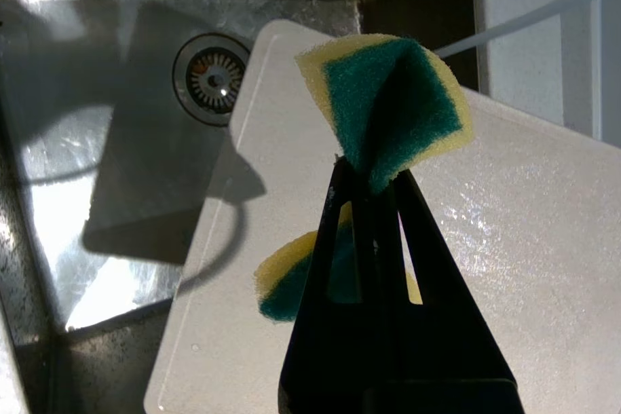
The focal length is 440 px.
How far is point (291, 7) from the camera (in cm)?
61.7
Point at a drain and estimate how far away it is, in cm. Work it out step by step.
Position in the image: (212, 55)
Edge pixels: (193, 116), (220, 35)
Apparent size = √((220 − 193)² + (116 − 35)²) = 85 px
Real size ≈ 11.1 cm
Distance = focal length × real size / apparent size = 440 × 11.1 / 85 = 57.5 cm
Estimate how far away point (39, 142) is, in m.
0.480
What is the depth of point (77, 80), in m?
0.493
